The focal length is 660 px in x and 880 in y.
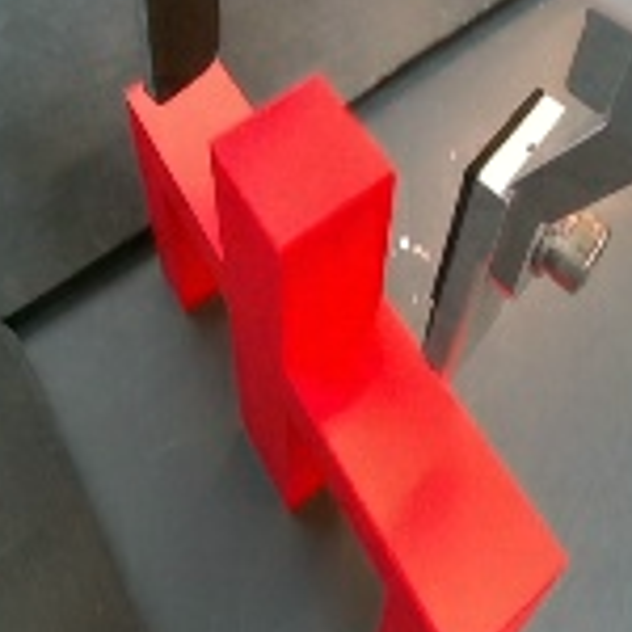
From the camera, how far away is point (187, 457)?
0.224 m

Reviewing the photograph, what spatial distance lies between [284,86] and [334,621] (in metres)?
0.162

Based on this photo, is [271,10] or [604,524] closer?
[604,524]

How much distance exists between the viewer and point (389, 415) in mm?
156

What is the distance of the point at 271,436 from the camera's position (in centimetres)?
19.9

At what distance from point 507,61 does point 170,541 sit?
22.5 centimetres

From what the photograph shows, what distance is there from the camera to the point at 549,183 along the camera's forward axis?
0.106 m

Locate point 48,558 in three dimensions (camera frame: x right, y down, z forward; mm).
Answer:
(-76, 52, 182)

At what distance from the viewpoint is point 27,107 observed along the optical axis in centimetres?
23.6

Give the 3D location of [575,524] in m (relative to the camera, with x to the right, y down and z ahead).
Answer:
(0.082, 0.050, 0.217)

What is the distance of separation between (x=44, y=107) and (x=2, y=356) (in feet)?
0.235

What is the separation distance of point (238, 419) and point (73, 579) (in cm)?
7.0

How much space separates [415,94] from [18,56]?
0.170 metres

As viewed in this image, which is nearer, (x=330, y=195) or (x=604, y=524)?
(x=330, y=195)

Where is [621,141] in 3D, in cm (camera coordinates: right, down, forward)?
(4.2, -1.8, 9.4)

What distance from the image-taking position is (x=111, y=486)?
0.218 m

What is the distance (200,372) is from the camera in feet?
0.783

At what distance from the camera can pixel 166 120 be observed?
0.653 feet

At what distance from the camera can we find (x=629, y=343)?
0.814ft

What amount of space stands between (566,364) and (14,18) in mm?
221

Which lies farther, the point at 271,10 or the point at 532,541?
the point at 271,10

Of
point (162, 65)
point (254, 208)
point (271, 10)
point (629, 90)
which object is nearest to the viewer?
point (629, 90)

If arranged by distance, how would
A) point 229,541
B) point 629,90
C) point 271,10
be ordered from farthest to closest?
point 271,10 > point 229,541 > point 629,90
